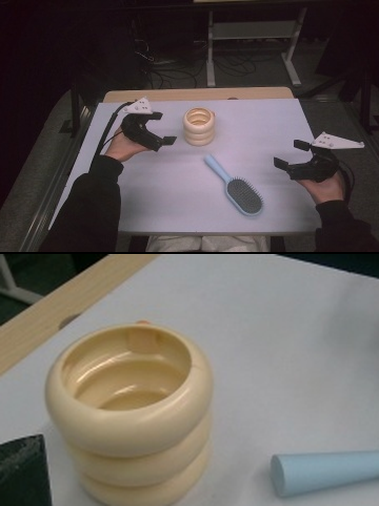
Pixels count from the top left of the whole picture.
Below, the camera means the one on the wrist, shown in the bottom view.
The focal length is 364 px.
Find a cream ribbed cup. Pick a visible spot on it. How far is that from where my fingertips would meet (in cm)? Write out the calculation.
Where the fingertips would meet: pixel (224, 448), depth ~ 11.4 cm
Cream ribbed cup: pixel (127, 415), depth ~ 19.3 cm
Forward = object depth - fingertip depth = 19.3 - 11.4 = 7.9 cm
Right of the fingertips ~ -4.5 cm
Down from the fingertips ~ -1.2 cm
Total distance = sqrt(forward**2 + right**2 + down**2) = sqrt(7.9**2 + (-4.5)**2 + (-1.2)**2) = 9.2 cm
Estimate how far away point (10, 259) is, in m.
1.96
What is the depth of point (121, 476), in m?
0.22
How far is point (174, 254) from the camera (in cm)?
51.5
